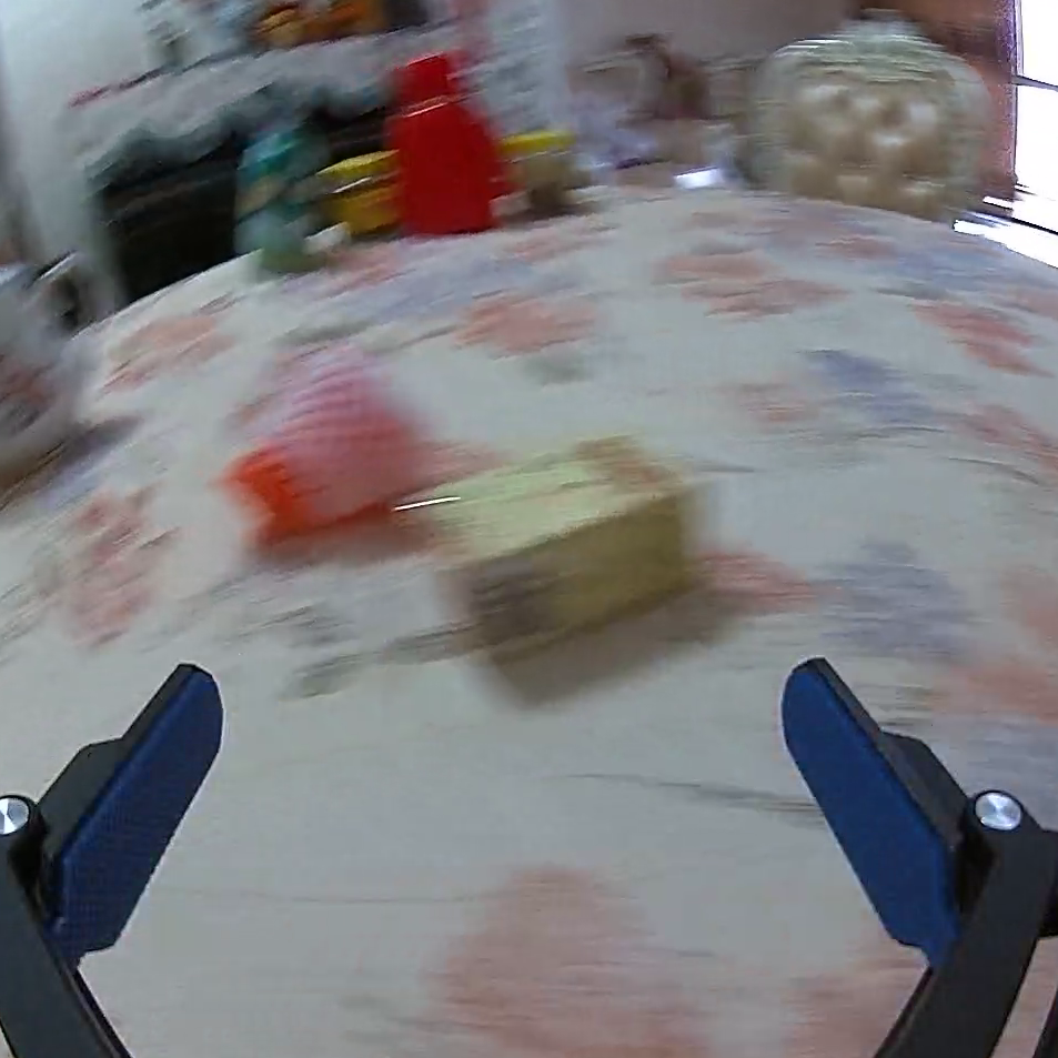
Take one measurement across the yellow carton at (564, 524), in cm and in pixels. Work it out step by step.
Physical span ~ 6.7 cm
Opposite edges: (541, 455), (598, 622)
Span in the image = sqrt((598 - 541)**2 + (622 - 455)**2) = 176 px
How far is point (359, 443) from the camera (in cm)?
30.5
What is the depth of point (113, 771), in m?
0.077
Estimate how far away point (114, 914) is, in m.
0.066
